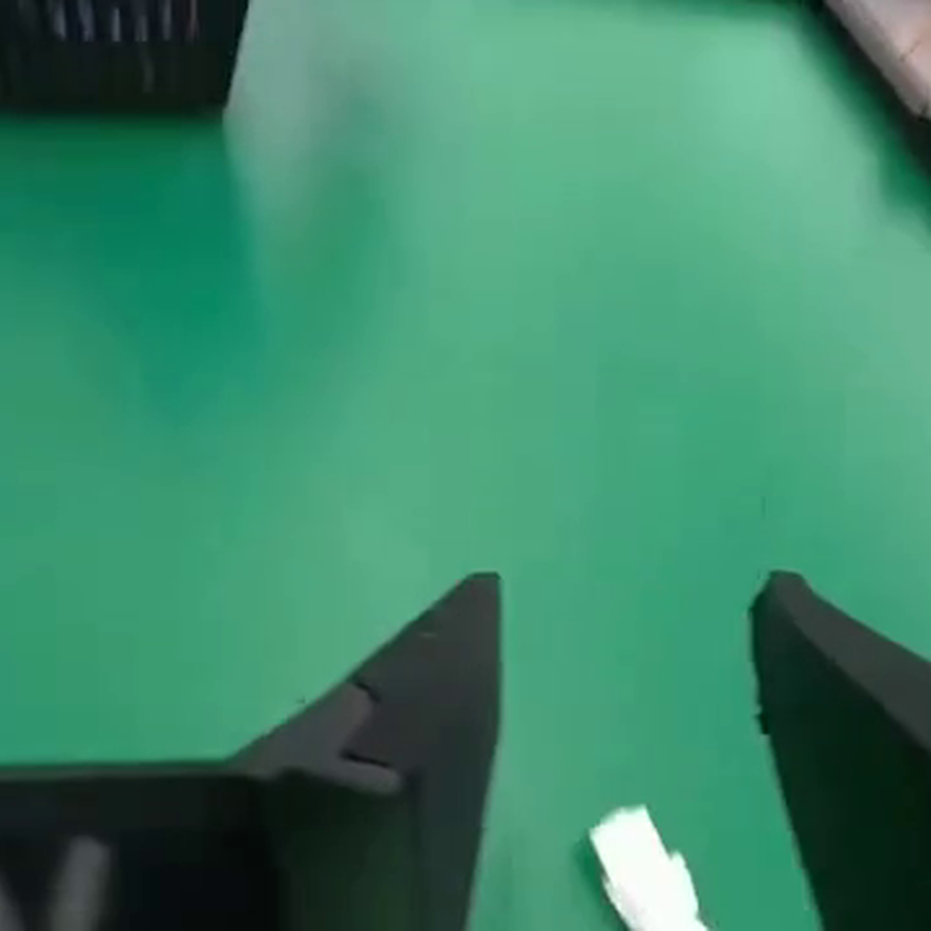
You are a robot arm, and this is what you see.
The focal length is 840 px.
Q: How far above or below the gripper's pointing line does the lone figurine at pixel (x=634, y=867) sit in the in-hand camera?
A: down 3.7 inches
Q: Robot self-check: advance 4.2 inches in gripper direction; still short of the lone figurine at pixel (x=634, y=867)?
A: no
